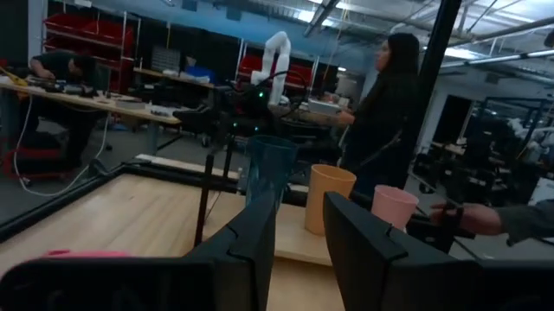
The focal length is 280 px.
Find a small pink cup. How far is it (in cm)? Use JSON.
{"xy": [395, 202], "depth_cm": 50.8}
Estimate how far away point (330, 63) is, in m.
4.808
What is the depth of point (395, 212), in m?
0.511
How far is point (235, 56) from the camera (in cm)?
452.7
